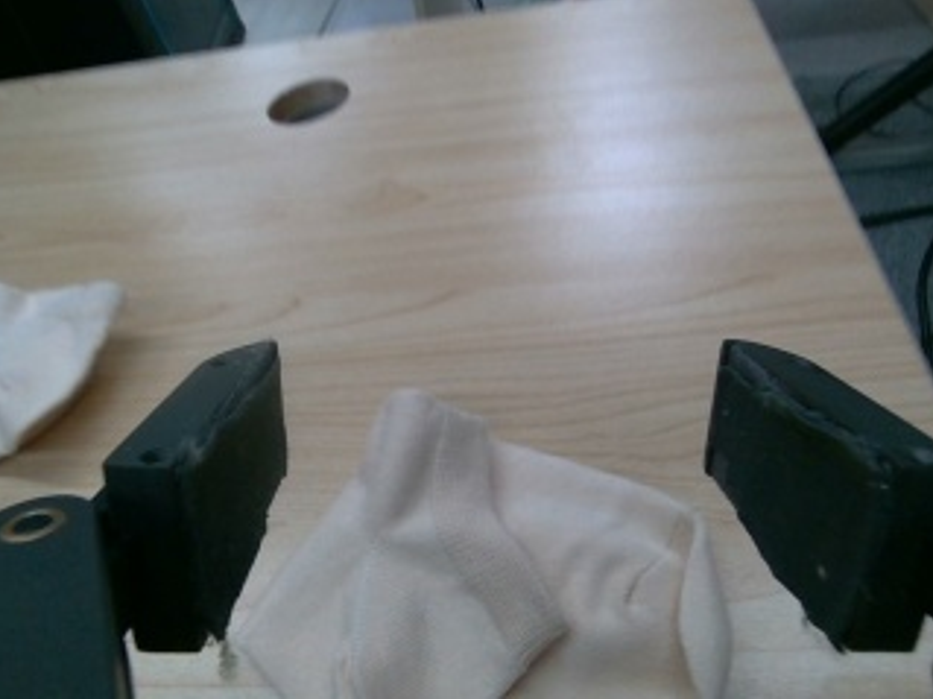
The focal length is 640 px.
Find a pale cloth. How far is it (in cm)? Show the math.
Pixel: (501, 574)
Edge pixels: (302, 545), (706, 545)
Size in pixels = 706 - 302 = 404 px
Real size ≈ 11.5 cm
Distance = focal length × real size / size in pixels = 640 × 11.5 / 404 = 18.2 cm
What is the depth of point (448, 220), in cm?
27.7
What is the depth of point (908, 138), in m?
1.246
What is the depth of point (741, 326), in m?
0.214
